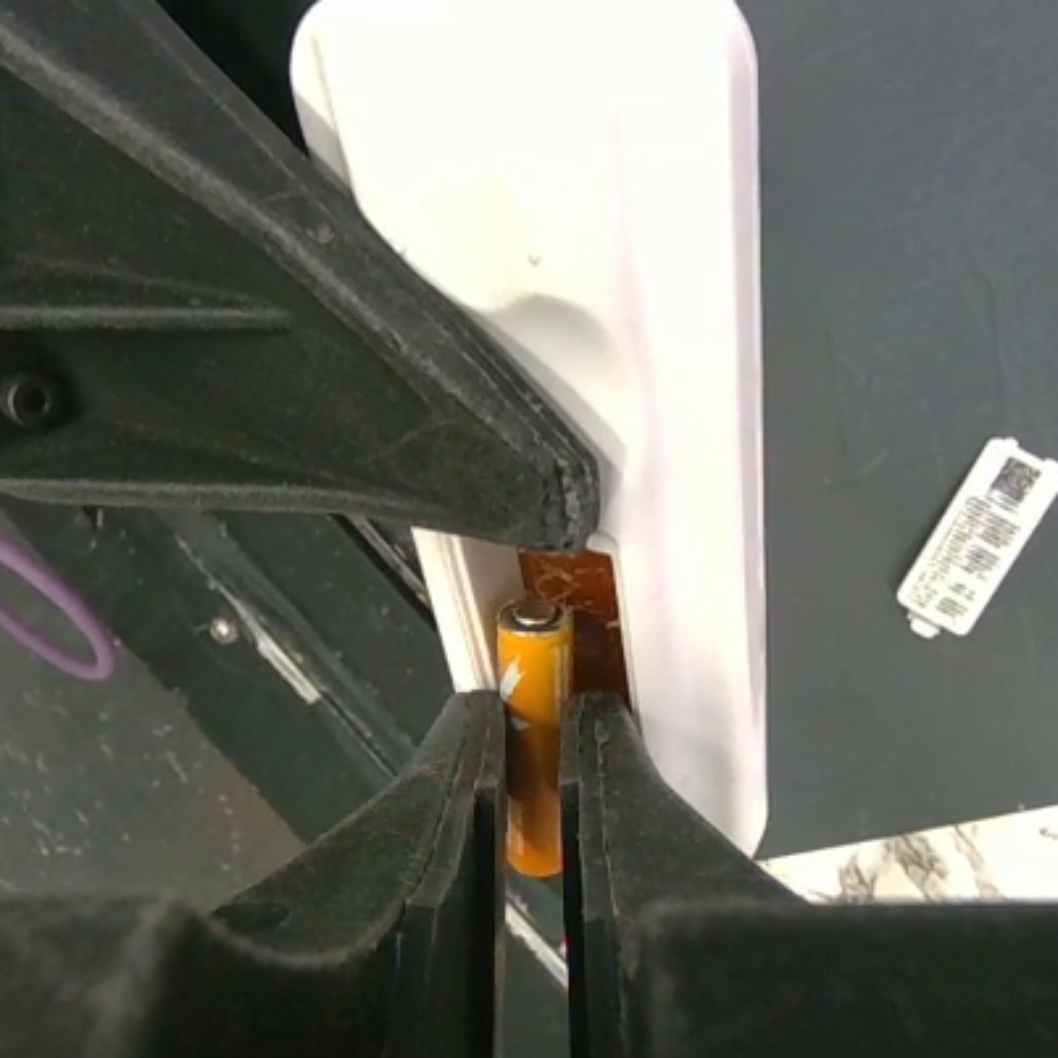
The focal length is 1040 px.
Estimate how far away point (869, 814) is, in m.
0.343
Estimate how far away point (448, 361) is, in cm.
10.4
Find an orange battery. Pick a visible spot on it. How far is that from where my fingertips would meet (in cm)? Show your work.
Where the fingertips would meet: at (543, 711), depth ≈ 14.9 cm
Orange battery: at (535, 627), depth ≈ 13.5 cm
Ahead = object depth − fingertip depth = 13.5 − 14.9 = -1.4 cm
Right of the fingertips ≈ -0.1 cm
Down from the fingertips ≈ -1.3 cm
Straight-line distance = √(ahead² + right² + down²) = √((-1.4)² + (-0.1)² + (-1.3)²) = 1.9 cm
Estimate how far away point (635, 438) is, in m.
0.109
